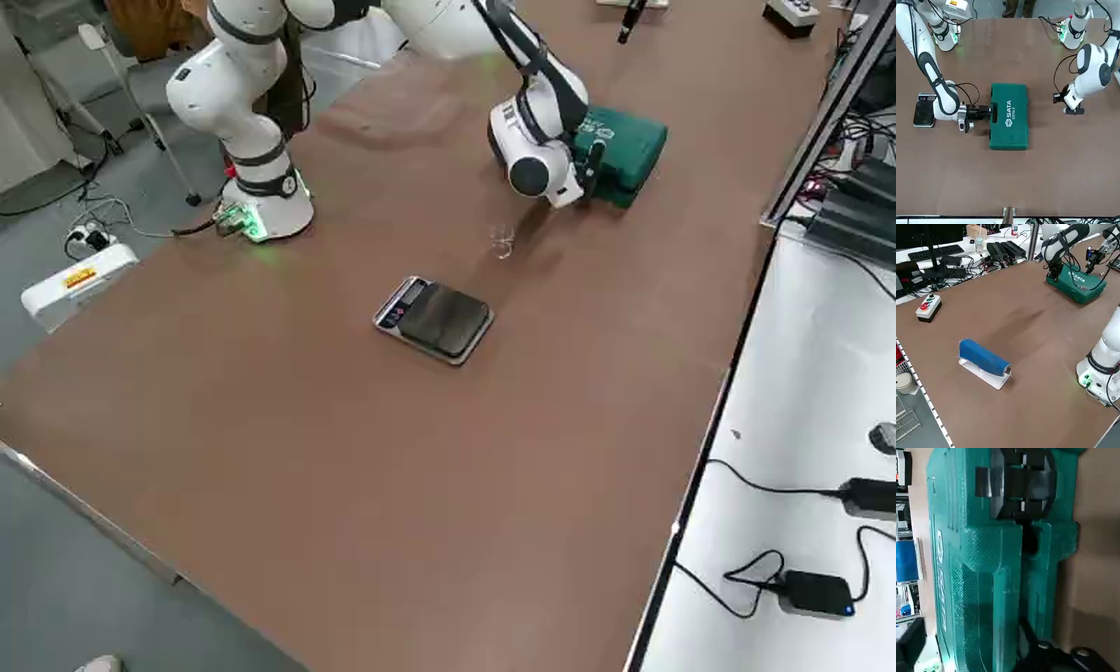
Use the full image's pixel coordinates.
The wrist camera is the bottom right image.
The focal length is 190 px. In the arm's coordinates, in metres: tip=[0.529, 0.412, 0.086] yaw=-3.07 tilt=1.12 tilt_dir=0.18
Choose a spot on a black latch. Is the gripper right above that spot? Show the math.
Black latch: pixel (1022, 481)
Spot straight below the gripper: (1054, 599)
Error right in the picture ≈ 0.023 m (measured parallel to the ground, though from here the point appears left of the landing spot)
Error up in the picture ≈ 0.106 m
Picture right, in the arm's axes = (cos(yaw), sin(yaw)) = (cos(-3.07), sin(-3.07)) = (-0.997, -0.072)
Picture up, in the arm's axes = (-sin(yaw), cos(yaw)) = (0.072, -0.997)
Move = error right × picture right + error up × picture up = 0.023 × (-0.997, -0.072) + 0.106 × (0.072, -0.997) = (-0.015, -0.107) m
Goal = tip + move = (0.529, 0.412) + (-0.015, -0.107) = (0.514, 0.305) m
Distance to move = √((-0.015)² + (-0.107)²) = 0.108 m
Lined up (within 0.02 m)? 0.108 ≥ 0.02, so no
